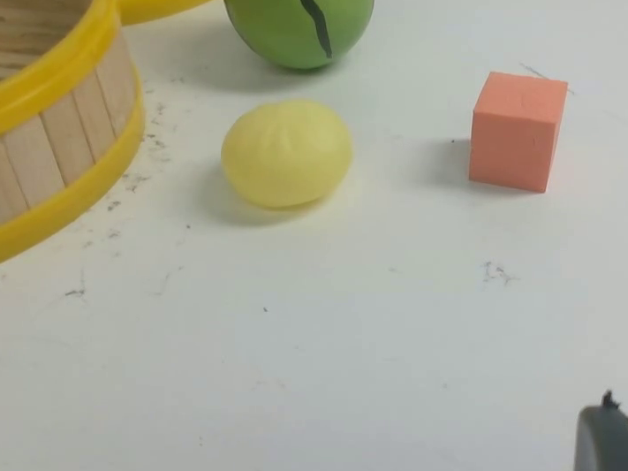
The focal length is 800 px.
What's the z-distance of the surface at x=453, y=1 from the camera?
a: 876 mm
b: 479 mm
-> b: 479 mm
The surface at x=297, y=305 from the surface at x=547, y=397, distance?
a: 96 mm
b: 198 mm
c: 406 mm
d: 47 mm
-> a: 96 mm
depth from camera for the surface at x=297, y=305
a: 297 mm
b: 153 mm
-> a: 297 mm
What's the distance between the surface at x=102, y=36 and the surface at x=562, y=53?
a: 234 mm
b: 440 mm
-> a: 234 mm
